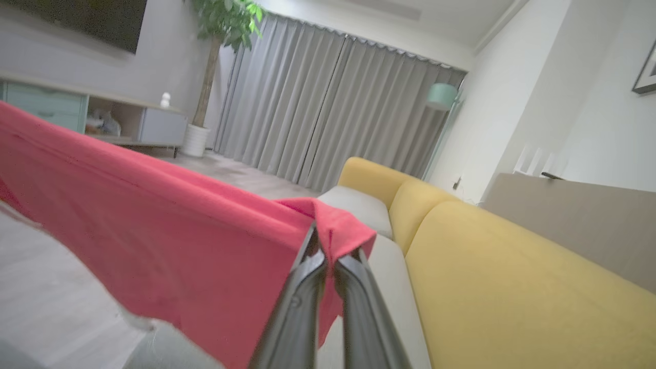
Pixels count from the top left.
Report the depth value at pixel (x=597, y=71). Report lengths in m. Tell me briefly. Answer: Along the camera's viewing axis, pixel (x=597, y=71) is 1.22 m out.
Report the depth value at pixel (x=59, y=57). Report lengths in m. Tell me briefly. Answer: Along the camera's viewing axis, pixel (x=59, y=57) is 1.69 m out.
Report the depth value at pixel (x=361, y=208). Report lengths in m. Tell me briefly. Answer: Along the camera's viewing axis, pixel (x=361, y=208) is 1.80 m out.
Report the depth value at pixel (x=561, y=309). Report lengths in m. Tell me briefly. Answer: Along the camera's viewing axis, pixel (x=561, y=309) is 0.37 m out.
